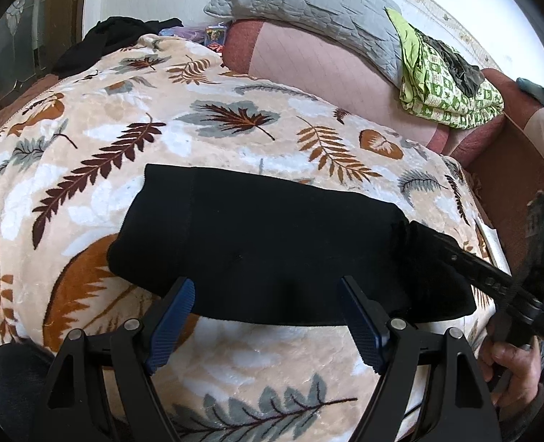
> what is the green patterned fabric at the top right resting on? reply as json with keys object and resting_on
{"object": "green patterned fabric", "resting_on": "pink cushion"}
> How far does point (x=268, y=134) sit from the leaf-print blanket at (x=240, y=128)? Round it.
0.04 meters
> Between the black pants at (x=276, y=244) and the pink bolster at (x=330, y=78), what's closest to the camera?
the black pants
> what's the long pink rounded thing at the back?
a bolster or cushion
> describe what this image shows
A dark garment, apparently pants, is laid out on a leaf-print blanket in front of black grippers, with cushions and more cloth behind it.
